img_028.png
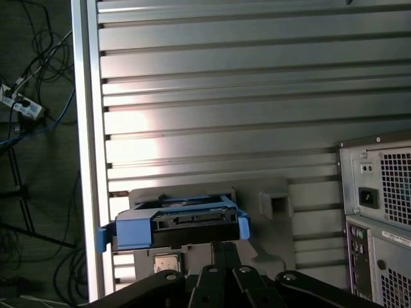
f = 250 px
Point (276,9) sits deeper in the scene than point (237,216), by 162 mm.
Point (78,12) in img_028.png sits 355 mm from the camera.
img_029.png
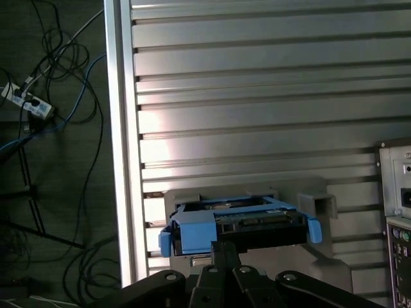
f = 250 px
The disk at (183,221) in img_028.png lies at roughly 199 mm from the camera.
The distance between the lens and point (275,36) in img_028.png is 361 mm.
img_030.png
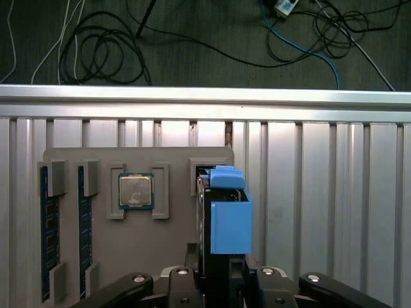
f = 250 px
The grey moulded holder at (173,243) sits 277 mm from the camera.
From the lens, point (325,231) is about 290 mm away.
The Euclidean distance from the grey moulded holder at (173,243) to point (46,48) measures 1217 mm.
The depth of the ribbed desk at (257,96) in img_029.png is 349 mm.
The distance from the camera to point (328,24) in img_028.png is 362 mm.
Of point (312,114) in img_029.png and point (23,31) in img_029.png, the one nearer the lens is point (312,114) in img_029.png.
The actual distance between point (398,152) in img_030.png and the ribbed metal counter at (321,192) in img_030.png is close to 104 mm.
